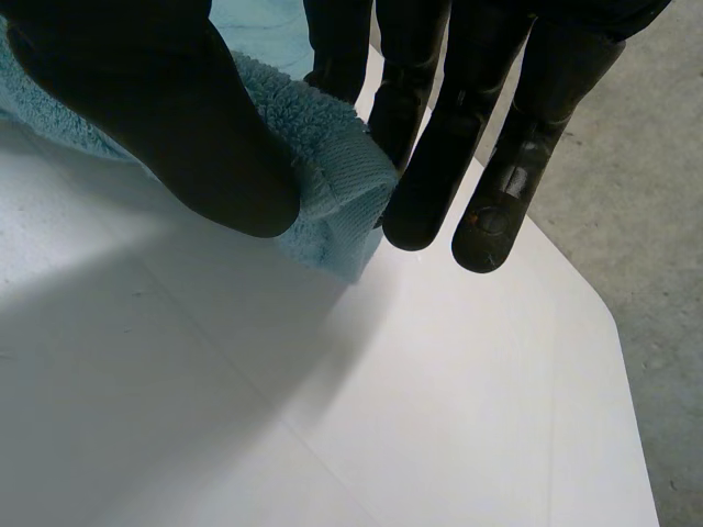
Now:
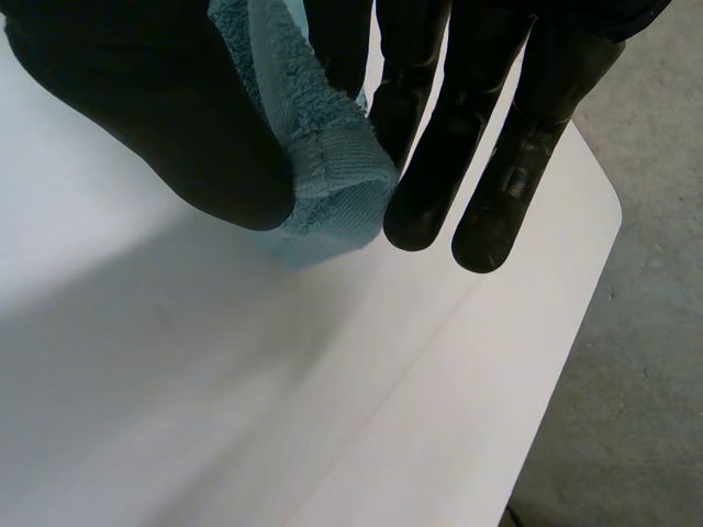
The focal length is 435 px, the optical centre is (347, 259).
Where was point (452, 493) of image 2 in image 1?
out of view
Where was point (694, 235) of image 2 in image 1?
[689, 329]
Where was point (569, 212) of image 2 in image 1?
[578, 331]
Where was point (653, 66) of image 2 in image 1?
[607, 169]
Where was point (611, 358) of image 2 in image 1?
hidden
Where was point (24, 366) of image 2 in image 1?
out of view
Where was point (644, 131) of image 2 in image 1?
[613, 231]
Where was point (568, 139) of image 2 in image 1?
[544, 248]
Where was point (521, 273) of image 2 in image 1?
[577, 433]
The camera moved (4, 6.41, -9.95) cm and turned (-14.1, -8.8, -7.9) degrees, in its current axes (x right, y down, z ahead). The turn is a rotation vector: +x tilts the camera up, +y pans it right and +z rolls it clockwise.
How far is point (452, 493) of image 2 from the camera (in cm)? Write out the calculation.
In image 1: out of view, so can't triangulate
Estimated depth ≈ 29.9 cm
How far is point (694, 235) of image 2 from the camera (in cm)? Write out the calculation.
In image 1: (689, 329)
Lens distortion: small
With the camera's turn undone = (689, 329) rotated by (14.1, 8.8, 7.9) degrees = (794, 281)
Shift in x = 794 - 694 = 100 px
Pixels from centre = 794 - 347 = 447 px
Depth = (focal length * move right - pixels from centre * move ahead) / shift = (435 * 4 - 447 * (-9.95)) / 100 = (1740 - (-4447.65)) / 100 = 6187.65 / 100 = 61.9 cm
